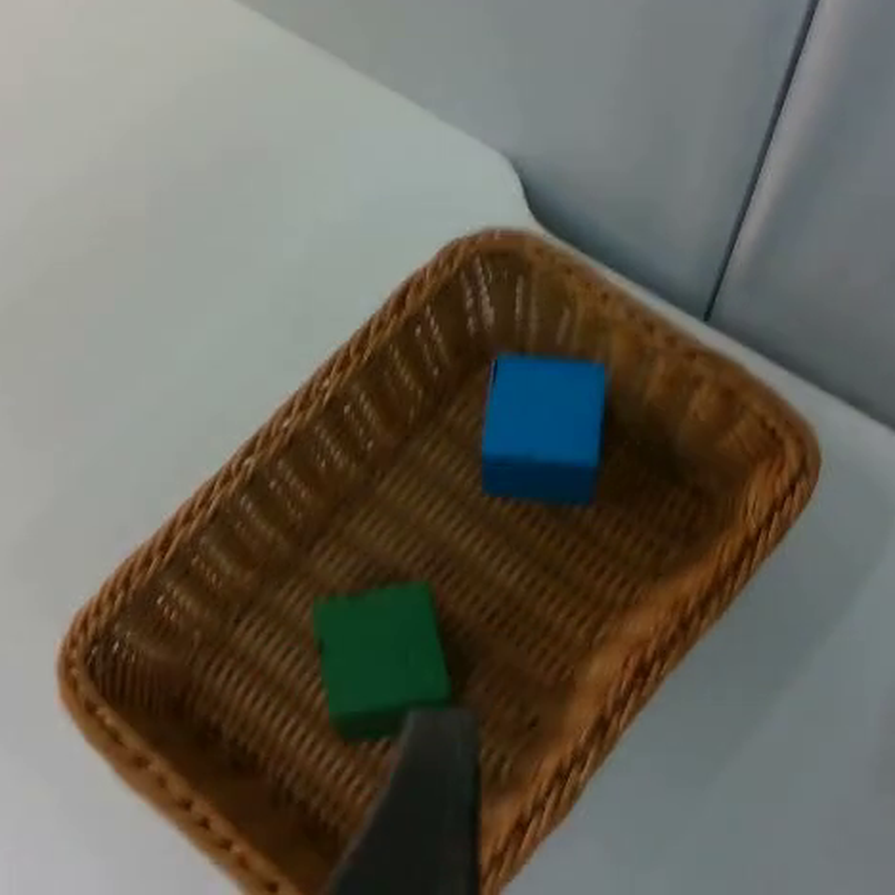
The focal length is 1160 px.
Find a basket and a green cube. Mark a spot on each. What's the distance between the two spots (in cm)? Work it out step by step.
Basket: at (220, 494), depth ≈ 48.9 cm
Green cube: at (381, 656), depth ≈ 45.9 cm
Offset in the image plane ≈ 9.3 cm
Depth offset = 48.9 − 45.9 = 3.0 cm
Straight-line distance = √(offset in the image plane² + depth offset²) = √(9.3² + 3.0²) = 9.8 cm
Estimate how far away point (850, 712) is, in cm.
50.3
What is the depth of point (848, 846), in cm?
48.1
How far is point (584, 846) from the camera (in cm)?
48.7
